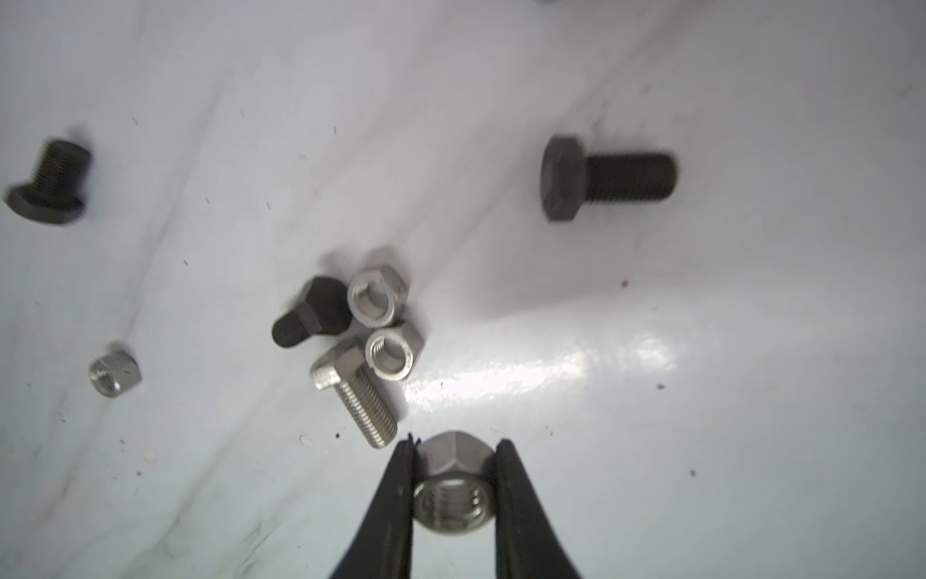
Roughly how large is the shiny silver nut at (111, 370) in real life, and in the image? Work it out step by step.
True size ~ 2.4 cm
Edge pixels: (103, 356), (124, 391)
Apparent size = sqrt((124 - 103)**2 + (391 - 356)**2) = 41 px
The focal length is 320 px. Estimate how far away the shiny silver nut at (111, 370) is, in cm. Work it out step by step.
Distance = focal length * true size / apparent size = 320 * 2.4 / 41 = 18.7 cm
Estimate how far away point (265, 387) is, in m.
0.184
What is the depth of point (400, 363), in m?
0.150
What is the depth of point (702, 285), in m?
0.119
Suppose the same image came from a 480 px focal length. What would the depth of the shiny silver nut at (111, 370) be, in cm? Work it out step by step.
Distance = focal length * true size / apparent size = 480 * 2.4 / 41 = 28.1 cm
